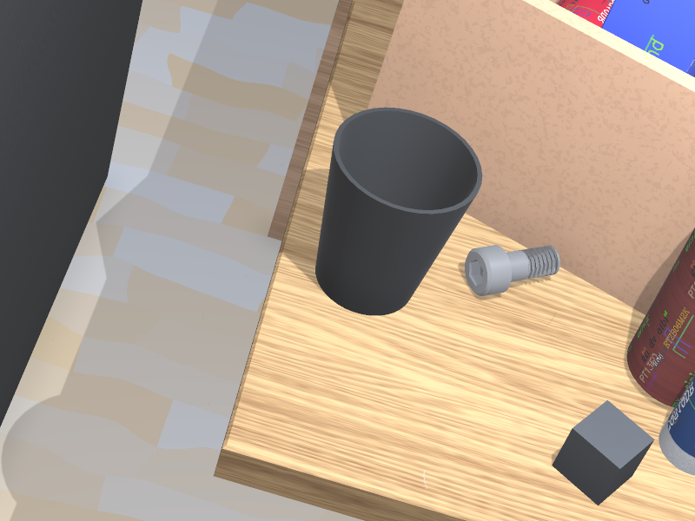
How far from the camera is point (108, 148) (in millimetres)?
1935

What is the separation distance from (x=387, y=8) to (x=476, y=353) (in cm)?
34.4

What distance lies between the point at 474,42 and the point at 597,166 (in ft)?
0.36

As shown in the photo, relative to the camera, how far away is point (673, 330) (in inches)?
38.64

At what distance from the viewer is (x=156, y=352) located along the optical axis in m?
1.84

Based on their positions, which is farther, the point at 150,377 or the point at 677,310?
the point at 150,377

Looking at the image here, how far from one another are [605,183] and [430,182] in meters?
0.11

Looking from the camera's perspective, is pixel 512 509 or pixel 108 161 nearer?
pixel 512 509

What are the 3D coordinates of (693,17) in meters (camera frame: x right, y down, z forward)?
(0.206, -0.145, 0.974)

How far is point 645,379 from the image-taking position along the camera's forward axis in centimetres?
101.3

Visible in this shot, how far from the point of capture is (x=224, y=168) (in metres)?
2.09

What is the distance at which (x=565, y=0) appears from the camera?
119.9 centimetres

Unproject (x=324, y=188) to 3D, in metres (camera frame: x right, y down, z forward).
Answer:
(-0.015, -0.047, 1.082)

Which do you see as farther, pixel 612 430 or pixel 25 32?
pixel 25 32

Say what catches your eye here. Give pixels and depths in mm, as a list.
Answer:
- cube [602, 452]: 930 mm
- cup [378, 233]: 949 mm

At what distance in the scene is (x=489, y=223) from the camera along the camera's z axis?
43.12 inches

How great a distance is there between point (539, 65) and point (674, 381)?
0.21 meters

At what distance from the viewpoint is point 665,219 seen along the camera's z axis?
1.02 m
